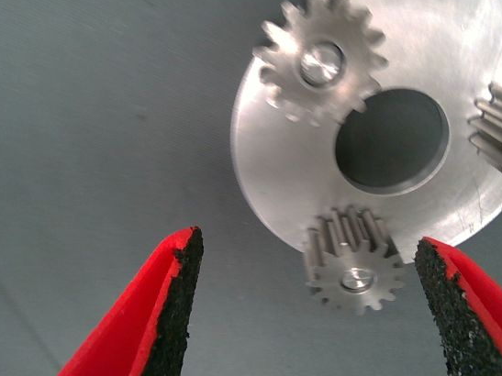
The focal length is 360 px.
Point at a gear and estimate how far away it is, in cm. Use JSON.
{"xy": [320, 60], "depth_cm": 12.3}
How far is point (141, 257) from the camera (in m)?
0.182
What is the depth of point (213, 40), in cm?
13.9
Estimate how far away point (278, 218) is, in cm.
16.5
